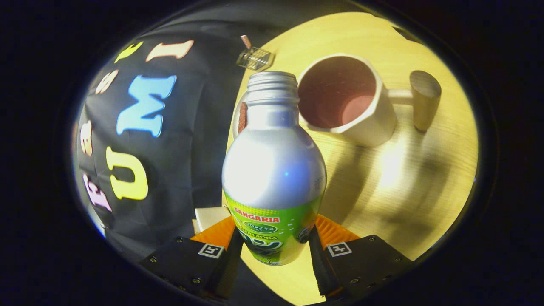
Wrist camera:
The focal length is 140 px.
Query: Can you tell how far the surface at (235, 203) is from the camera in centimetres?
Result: approx. 8 cm
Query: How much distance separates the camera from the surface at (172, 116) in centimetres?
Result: approx. 46 cm
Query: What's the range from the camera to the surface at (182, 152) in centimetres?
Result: approx. 52 cm
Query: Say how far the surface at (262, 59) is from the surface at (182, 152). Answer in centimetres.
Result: approx. 53 cm
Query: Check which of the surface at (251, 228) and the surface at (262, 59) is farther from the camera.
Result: the surface at (262, 59)
